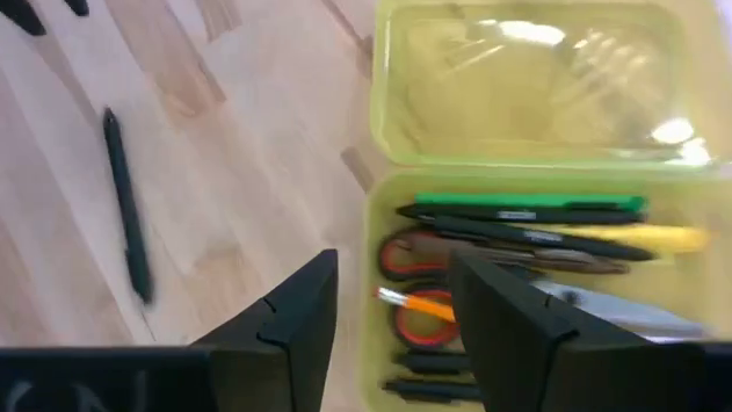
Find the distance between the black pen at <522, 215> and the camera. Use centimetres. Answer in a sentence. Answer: Seen from the camera, the black pen at <522, 215> lies at a depth of 23.0 centimetres.
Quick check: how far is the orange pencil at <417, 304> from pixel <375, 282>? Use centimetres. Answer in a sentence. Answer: The real-world distance between the orange pencil at <417, 304> and pixel <375, 282> is approximately 3.3 centimetres.
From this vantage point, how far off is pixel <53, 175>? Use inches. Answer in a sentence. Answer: Pixel <53, 175> has a depth from the camera of 10.6 inches.
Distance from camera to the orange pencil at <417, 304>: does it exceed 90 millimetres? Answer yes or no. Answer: Yes.
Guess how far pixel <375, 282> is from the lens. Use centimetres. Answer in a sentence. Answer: From the lens, pixel <375, 282> is about 24.3 centimetres away.
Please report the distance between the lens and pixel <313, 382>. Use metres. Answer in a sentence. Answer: Pixel <313, 382> has a depth from the camera of 0.074 metres.
